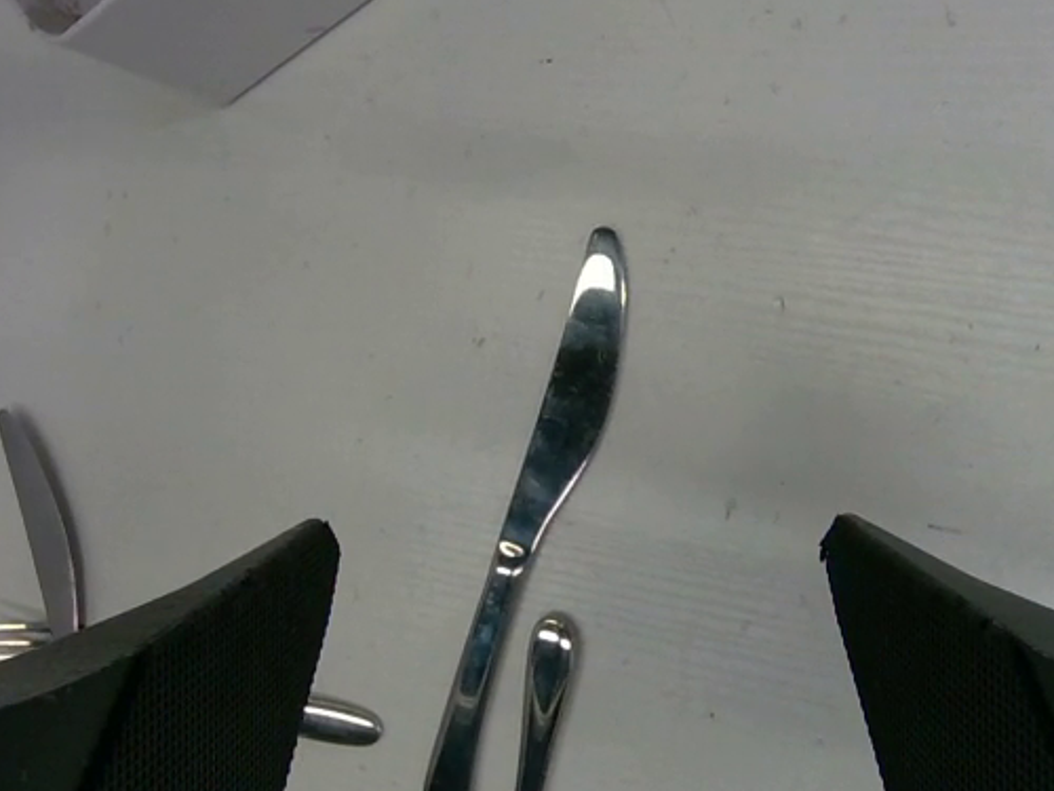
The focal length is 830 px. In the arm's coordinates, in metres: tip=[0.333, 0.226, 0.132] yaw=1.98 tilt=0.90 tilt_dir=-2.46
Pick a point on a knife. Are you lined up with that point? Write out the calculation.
Knife: pixel (580, 393)
Going straight down, the gripper lands at: (712, 466)
Offset right in the image ≈ -0.043 m
Offset up in the image ≈ 0.023 m
Image right, in the arm's axes = (cos(yaw), sin(yaw)) = (cos(1.98), sin(1.98)) = (-0.398, 0.917)
Image up, in the arm's axes = (-sin(yaw), cos(yaw)) = (-0.917, -0.398)
Move = offset right × image right + offset up × image up = -0.043 × (-0.398, 0.917) + 0.023 × (-0.917, -0.398) = (-0.004, -0.049) m
Target = tip + move = (0.333, 0.226) + (-0.004, -0.049) = (0.329, 0.177) m
Distance to move = √((-0.004)² + (-0.049)²) = 0.049 m
Lined up (within 0.02 m)? 0.049 ≥ 0.02, so no
